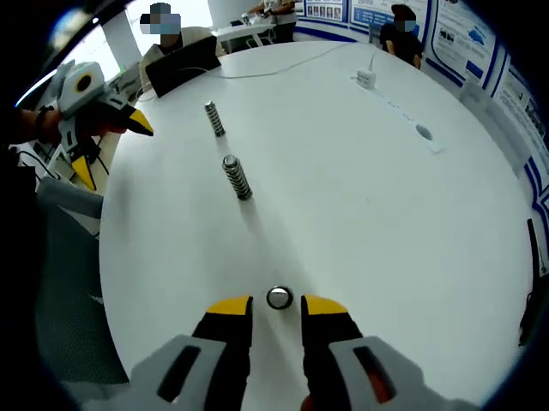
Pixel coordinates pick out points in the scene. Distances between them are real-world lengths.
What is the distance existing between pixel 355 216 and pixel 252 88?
317mm

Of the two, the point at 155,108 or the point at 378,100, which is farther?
the point at 155,108

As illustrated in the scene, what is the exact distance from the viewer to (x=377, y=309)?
13.2 centimetres

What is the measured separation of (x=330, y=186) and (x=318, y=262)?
0.084m

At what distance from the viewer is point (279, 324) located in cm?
13.6

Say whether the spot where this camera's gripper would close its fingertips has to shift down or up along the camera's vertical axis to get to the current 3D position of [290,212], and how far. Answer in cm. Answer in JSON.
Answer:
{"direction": "up", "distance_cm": 6.1}

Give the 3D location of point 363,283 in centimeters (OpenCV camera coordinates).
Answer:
(7.9, 6.6, 14.4)

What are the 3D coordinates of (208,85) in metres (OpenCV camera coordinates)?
(-0.177, -0.322, 0.349)

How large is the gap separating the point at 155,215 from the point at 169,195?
3.2cm

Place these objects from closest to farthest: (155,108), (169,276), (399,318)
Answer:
(399,318) → (169,276) → (155,108)

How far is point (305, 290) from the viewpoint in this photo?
0.483ft

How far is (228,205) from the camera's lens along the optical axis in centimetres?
19.0

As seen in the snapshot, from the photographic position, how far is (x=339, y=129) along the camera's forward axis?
0.229m

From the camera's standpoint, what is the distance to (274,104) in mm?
267

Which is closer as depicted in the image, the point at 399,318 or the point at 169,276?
the point at 399,318

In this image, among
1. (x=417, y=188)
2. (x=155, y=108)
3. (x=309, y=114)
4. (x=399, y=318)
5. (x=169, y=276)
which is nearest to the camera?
(x=399, y=318)

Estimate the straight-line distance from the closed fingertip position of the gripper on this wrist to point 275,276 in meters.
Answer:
0.030

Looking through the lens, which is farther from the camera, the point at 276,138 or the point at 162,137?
the point at 162,137

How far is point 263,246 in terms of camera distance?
16.8 centimetres

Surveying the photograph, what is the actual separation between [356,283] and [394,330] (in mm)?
69

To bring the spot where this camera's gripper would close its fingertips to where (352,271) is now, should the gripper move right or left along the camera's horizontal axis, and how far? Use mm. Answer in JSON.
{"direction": "right", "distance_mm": 64}

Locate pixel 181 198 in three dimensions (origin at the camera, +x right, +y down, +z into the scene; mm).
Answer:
(-119, -17, 200)

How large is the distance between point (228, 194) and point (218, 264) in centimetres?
7.7

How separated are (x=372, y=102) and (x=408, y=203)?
0.221 metres

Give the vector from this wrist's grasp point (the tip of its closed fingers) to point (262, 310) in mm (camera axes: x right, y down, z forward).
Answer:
(-18, 25, 17)

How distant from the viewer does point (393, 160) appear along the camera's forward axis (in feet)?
0.659

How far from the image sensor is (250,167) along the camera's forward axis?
0.210 meters
